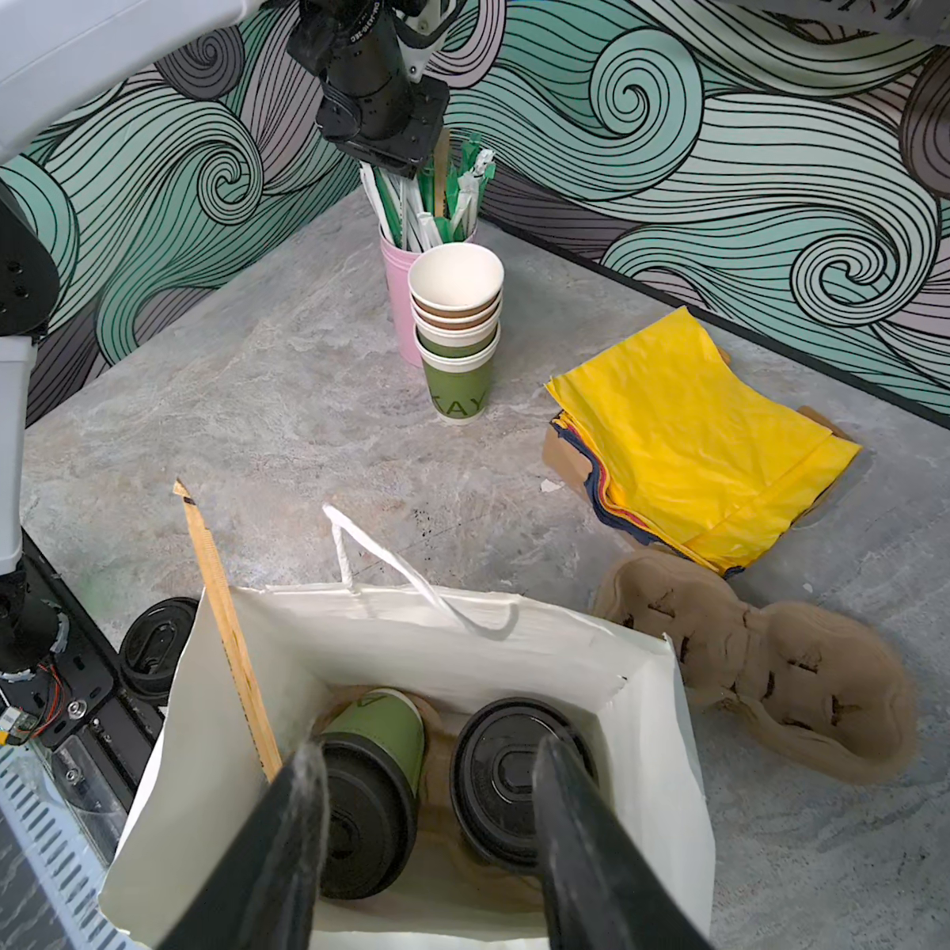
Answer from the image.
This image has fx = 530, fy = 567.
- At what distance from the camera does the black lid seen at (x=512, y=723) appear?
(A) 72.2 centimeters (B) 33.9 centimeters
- (B)
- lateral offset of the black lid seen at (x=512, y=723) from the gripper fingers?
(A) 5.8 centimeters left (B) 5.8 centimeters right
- (B)
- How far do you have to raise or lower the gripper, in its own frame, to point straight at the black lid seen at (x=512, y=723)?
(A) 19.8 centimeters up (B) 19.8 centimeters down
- (B)
